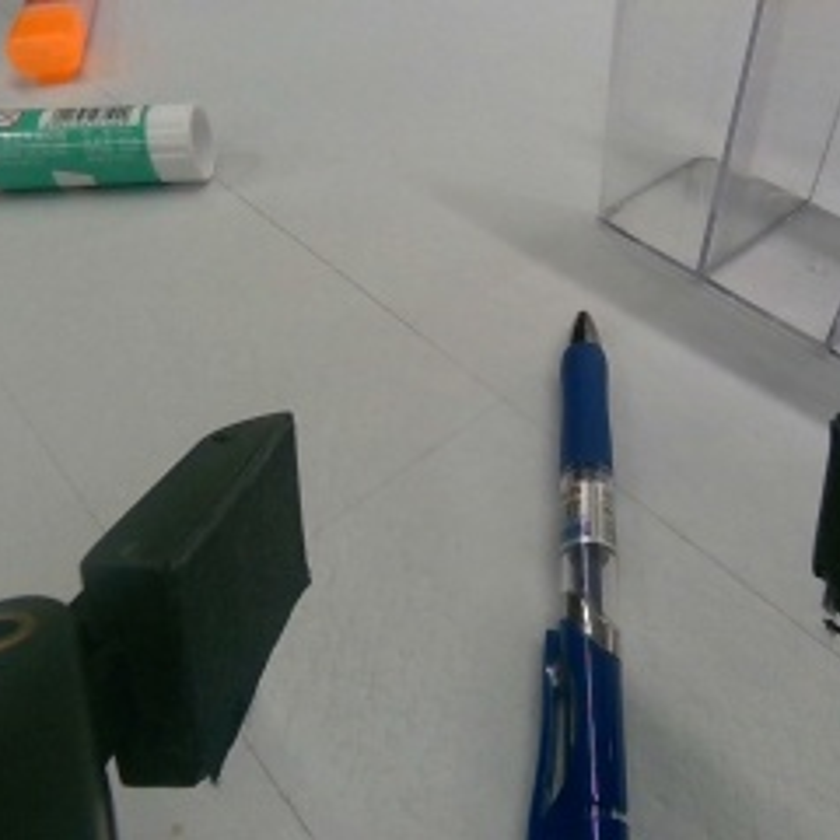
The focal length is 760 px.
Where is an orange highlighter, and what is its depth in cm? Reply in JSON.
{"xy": [47, 36], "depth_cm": 30.6}
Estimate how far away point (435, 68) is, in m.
0.318
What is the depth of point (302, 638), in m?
0.152
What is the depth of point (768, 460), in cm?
18.0
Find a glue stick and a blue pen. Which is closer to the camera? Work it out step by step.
Glue stick: at (110, 145), depth ≈ 24.6 cm
Blue pen: at (582, 666), depth ≈ 14.1 cm
Depths: 14.1 < 24.6
Closer to the camera: blue pen
